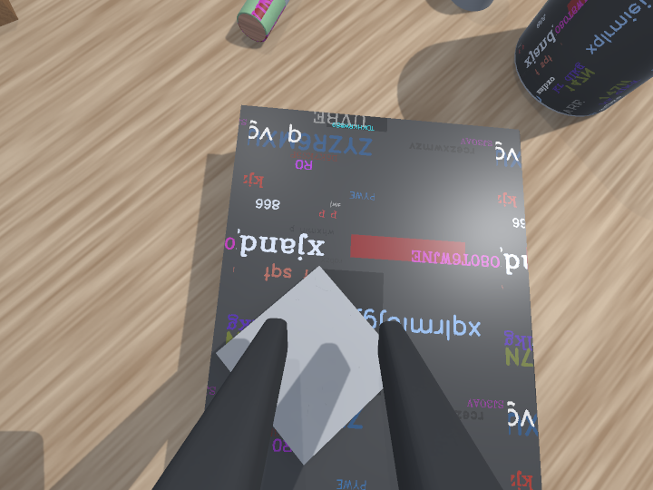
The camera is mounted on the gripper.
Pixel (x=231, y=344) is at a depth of 0.133m.
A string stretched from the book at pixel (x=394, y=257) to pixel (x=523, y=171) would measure 0.105m.
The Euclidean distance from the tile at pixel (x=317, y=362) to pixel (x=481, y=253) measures 0.081m.
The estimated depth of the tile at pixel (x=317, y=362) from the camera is 0.134m.
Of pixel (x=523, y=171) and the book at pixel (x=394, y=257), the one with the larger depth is pixel (x=523, y=171).
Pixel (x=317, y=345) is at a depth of 0.135m.
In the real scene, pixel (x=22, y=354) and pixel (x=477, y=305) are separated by 0.201m, point to point.
